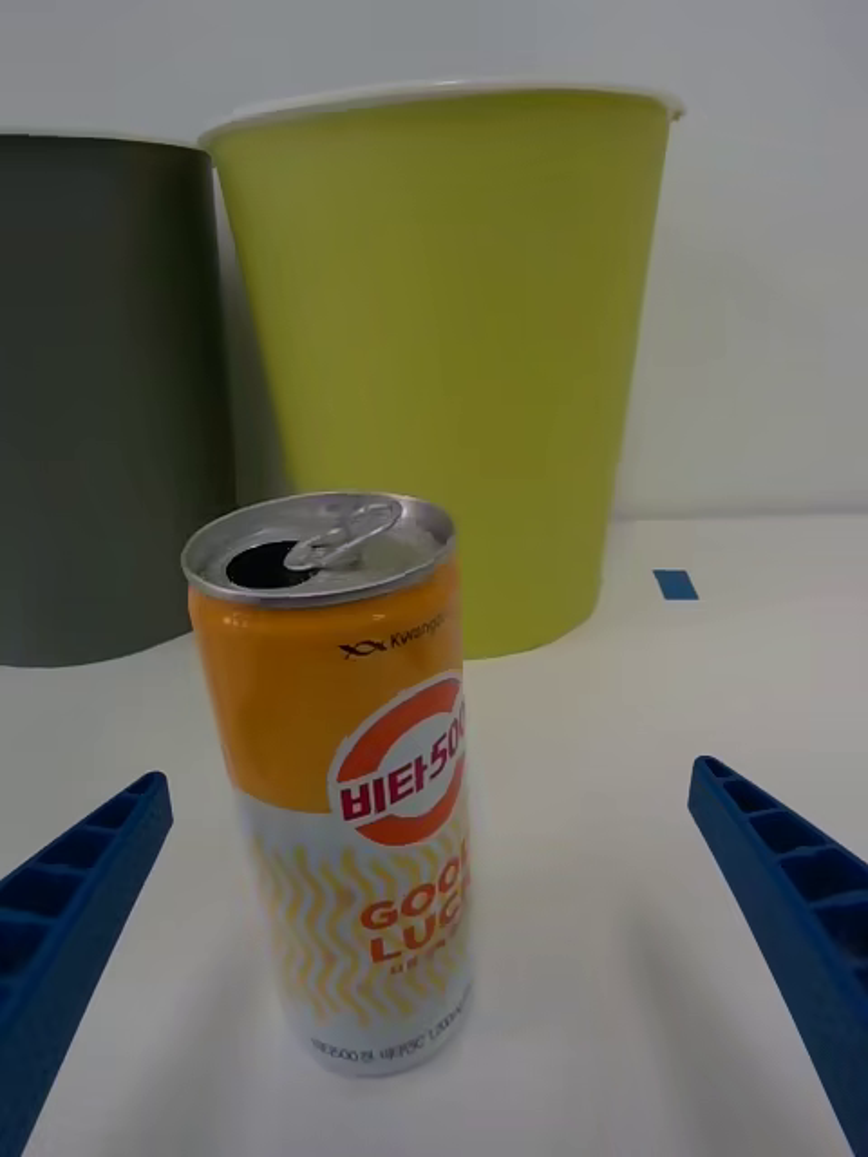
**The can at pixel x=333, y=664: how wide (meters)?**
Around 0.046 m, I'd say.

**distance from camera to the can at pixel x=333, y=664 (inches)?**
About 4.6 in.

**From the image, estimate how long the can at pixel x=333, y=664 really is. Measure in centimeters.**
About 13.7 cm.

